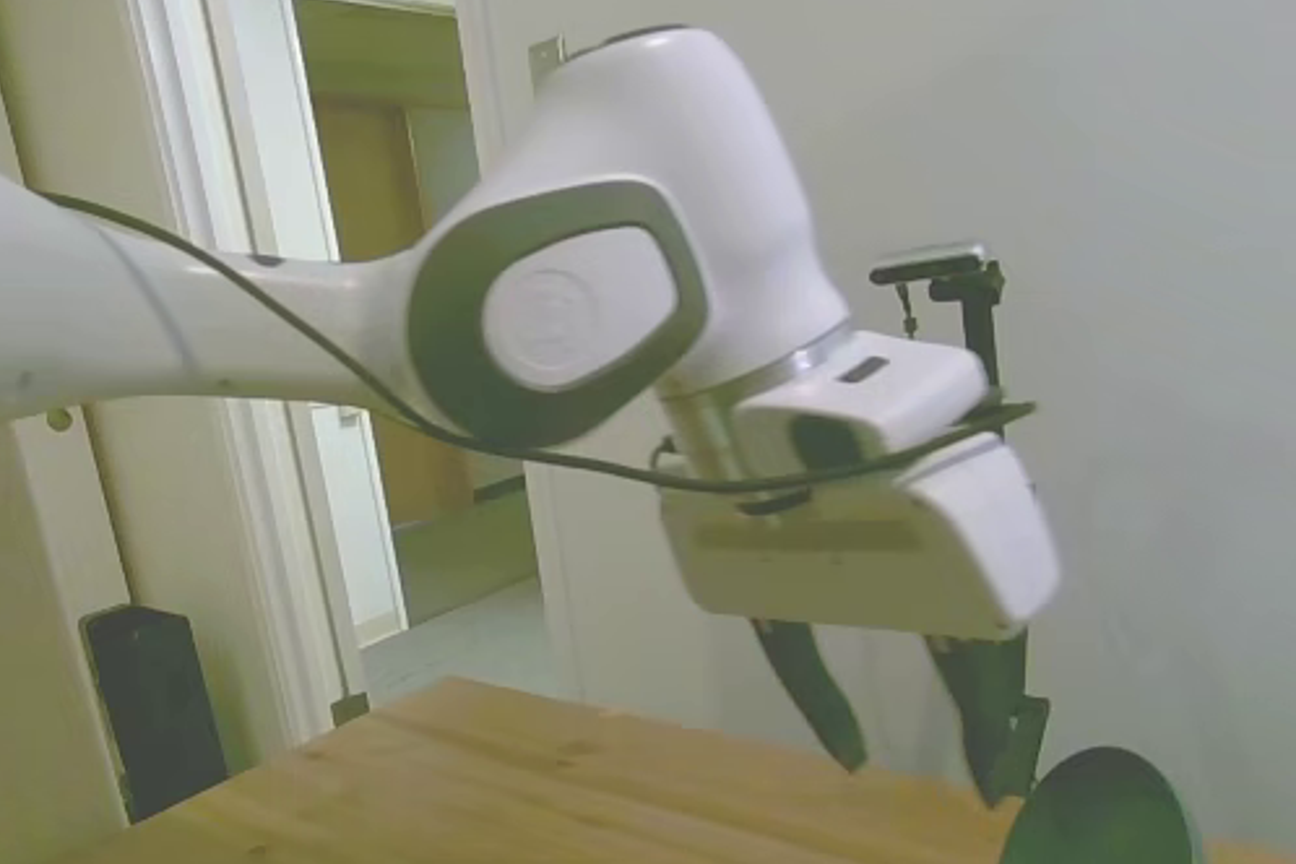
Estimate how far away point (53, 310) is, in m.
0.359
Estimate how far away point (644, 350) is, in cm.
36.3
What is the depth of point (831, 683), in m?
0.517
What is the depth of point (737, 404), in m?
0.400
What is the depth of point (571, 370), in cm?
35.7
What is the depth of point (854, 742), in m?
0.527
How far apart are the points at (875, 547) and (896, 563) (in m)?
0.011
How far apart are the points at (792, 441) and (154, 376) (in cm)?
26.0
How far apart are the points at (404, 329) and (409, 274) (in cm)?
2.0
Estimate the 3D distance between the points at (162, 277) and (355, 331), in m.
0.081
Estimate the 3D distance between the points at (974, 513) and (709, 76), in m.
0.186
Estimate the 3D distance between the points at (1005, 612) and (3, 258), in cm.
36.6
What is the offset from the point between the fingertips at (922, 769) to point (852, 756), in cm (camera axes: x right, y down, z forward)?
-2.6, 0.0, 3.1
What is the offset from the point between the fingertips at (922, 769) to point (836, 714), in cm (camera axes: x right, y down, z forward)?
-3.6, -2.3, 2.5
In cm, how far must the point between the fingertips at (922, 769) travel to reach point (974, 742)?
6.2
